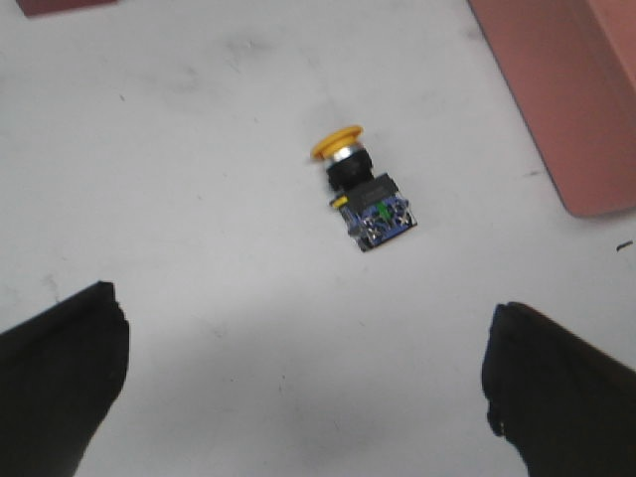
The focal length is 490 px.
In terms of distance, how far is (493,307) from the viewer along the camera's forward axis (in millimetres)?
318

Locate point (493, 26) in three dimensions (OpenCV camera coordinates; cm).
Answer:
(12.7, -13.9, 35.9)

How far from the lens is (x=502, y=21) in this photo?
348 millimetres

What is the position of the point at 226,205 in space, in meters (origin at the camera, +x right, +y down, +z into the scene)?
(-0.059, -0.007, 0.311)

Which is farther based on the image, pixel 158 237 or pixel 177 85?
pixel 177 85

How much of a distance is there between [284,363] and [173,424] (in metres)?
0.070

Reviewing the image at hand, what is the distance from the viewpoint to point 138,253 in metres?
0.295

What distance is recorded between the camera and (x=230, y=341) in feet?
0.954

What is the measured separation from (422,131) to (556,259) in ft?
0.413

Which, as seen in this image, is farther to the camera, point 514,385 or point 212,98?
point 212,98

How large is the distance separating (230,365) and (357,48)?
0.233 m

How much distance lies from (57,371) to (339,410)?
23.8 centimetres

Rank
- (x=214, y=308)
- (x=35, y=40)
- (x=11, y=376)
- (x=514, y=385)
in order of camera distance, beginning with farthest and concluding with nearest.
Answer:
(x=35, y=40)
(x=214, y=308)
(x=514, y=385)
(x=11, y=376)

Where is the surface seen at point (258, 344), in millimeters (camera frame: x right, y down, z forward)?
(-36, 77, 293)

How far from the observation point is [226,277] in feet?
0.983

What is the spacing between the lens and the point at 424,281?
316 mm

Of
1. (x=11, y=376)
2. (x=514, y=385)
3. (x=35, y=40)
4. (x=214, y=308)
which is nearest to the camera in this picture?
(x=11, y=376)

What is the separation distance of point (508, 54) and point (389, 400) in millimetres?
253

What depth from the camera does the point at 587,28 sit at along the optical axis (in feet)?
0.897

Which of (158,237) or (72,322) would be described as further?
(158,237)

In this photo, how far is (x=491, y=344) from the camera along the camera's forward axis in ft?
0.322

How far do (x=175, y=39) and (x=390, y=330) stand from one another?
0.241 metres

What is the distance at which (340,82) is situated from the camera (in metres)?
0.344
